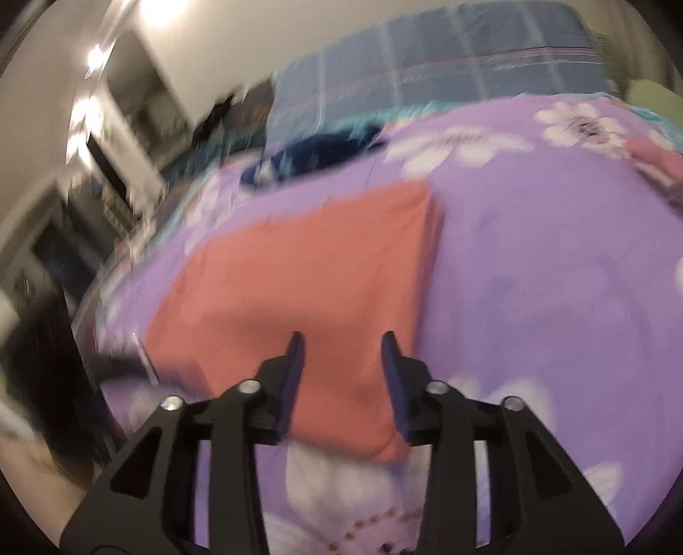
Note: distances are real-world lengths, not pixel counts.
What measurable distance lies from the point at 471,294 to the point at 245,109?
148.5 centimetres

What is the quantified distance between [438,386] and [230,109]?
1636 millimetres

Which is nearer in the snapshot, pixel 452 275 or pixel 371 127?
pixel 452 275

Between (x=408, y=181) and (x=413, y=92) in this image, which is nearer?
(x=408, y=181)

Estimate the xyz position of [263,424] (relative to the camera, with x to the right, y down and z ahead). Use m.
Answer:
(-0.024, 0.047, 0.068)

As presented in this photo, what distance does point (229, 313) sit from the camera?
265mm

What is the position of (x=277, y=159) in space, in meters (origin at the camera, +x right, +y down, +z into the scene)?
(-0.141, -0.245, 0.528)

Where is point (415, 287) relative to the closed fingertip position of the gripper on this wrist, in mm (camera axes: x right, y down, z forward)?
(53, -24, 56)

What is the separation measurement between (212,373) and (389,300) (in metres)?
0.176

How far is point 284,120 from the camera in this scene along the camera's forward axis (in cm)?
98.0

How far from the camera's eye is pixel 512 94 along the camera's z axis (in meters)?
0.591

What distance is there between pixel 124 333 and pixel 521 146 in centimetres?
79.2

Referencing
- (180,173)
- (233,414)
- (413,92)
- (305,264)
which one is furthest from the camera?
(180,173)

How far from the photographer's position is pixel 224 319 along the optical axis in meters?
0.263

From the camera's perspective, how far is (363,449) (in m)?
0.127

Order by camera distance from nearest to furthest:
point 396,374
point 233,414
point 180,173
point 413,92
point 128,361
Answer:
1. point 233,414
2. point 396,374
3. point 128,361
4. point 413,92
5. point 180,173

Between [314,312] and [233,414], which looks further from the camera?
[314,312]

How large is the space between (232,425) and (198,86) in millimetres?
2114

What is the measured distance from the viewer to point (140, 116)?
97.34 inches

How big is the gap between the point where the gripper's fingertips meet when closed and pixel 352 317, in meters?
0.071

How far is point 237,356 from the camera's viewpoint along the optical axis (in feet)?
0.715

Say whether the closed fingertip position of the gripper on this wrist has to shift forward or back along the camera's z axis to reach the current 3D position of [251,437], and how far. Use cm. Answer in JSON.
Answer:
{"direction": "back", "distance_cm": 6.6}

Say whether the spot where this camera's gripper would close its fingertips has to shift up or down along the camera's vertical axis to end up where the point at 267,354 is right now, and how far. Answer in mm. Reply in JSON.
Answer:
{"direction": "down", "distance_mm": 34}

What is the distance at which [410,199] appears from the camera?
0.265 meters

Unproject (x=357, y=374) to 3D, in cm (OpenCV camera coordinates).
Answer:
(1.1, 6.9, 16.6)

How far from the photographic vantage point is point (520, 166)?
0.745 ft

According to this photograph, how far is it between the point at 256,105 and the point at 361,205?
1.248 m
